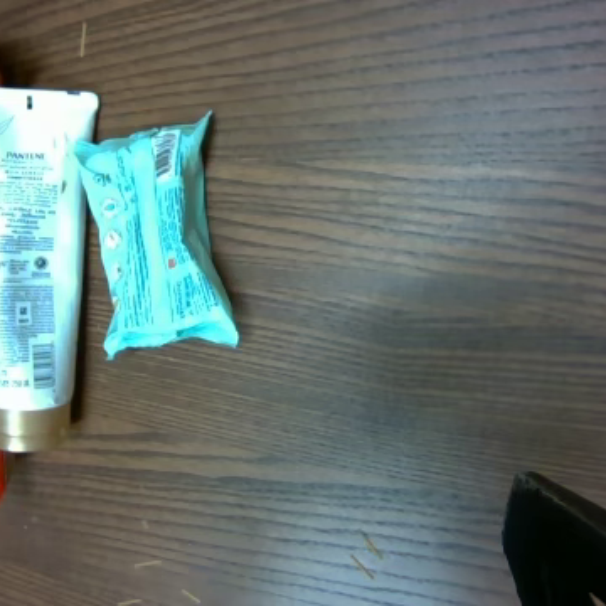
Moving straight along its axis, the tool tip reaches the level of the black barcode at <42, 350> after 20.5 centimeters.
From the hand's current position, the black barcode at <42, 350> is to the left.
